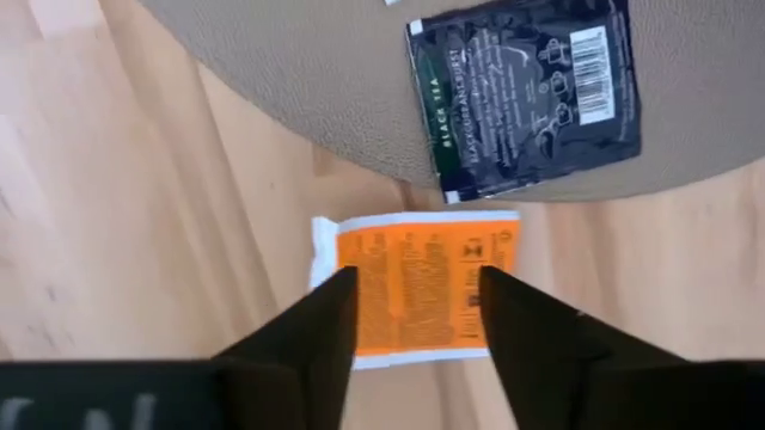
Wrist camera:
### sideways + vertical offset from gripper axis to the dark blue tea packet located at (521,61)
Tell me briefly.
It's 3.6cm right and 6.1cm up in the gripper's frame.

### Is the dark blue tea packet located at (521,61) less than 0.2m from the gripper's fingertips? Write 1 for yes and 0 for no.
1

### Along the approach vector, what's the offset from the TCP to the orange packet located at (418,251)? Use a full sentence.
In the pointing direction, the distance still to close between the jaws and the orange packet located at (418,251) is 3.3cm.

